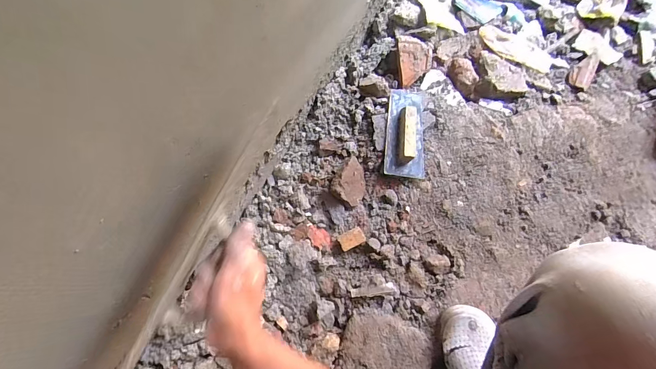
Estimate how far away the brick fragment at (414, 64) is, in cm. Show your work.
Edge pixels: (404, 35), (408, 87)
True span ≈ 11.4 cm
Apparent span = sqrt((408 - 404)^2 + (87 - 35)^2) = 52 px
Focal length ≈ 330 px
Distance = focal length * true span / apparent span = 330 * 11.4 / 52 = 72.3 cm
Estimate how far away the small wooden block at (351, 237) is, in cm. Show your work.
Edge pixels: (339, 244), (363, 232)
True span ≈ 4.9 cm
Apparent span = sqrt((363 - 339)^2 + (244 - 232)^2) = 27 px
Distance = focal length * true span / apparent span = 330 * 4.9 / 27 = 59.9 cm
